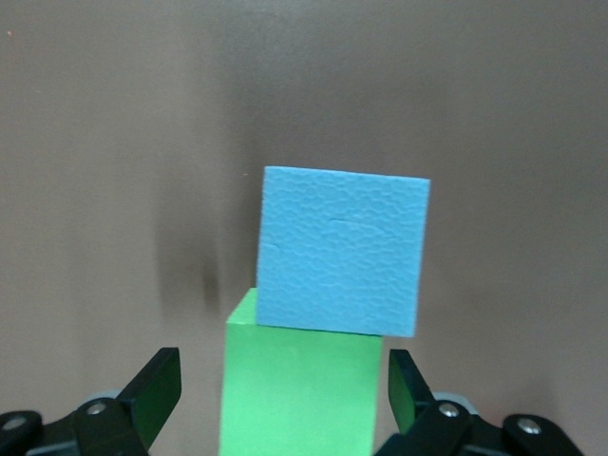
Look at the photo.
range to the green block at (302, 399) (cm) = 14
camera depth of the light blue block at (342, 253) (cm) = 13
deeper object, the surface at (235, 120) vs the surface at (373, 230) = surface at (235, 120)
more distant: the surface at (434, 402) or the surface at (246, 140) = surface at (246, 140)
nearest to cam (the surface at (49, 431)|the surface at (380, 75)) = surface at (49, 431)
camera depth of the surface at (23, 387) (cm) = 20
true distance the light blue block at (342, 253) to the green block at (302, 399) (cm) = 6
